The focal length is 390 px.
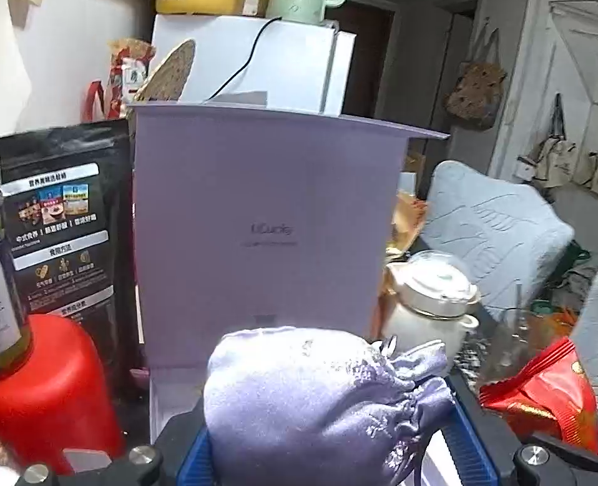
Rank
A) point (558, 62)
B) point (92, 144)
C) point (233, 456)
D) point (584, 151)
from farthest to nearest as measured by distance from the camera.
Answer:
point (584, 151)
point (558, 62)
point (92, 144)
point (233, 456)

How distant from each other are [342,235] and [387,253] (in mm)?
58

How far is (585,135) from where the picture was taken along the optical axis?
70.50 inches

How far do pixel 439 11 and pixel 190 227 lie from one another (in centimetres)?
343.0

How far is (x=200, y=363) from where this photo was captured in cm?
33.9

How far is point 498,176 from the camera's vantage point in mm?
1816

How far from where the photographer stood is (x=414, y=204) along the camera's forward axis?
344 millimetres

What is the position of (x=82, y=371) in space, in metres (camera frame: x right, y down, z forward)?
(-0.135, 0.075, 0.198)

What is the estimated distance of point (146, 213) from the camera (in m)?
0.279

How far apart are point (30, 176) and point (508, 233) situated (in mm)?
749

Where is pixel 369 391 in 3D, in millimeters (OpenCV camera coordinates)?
(17, 36, 88)

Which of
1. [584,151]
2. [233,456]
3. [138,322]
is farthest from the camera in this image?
[584,151]

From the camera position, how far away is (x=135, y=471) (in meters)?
0.066

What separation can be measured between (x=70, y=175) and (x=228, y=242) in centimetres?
14.1

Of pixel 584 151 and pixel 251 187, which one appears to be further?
pixel 584 151

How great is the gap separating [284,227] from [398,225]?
0.378ft

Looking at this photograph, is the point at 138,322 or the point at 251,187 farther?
the point at 138,322

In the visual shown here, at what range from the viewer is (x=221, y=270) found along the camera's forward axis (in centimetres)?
31.3

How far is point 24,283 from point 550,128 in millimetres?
2272

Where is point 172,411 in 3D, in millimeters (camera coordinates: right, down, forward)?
(-131, 165, 345)

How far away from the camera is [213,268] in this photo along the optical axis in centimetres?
31.1

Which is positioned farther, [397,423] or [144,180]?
[144,180]

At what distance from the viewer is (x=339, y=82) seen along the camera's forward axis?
0.936 metres
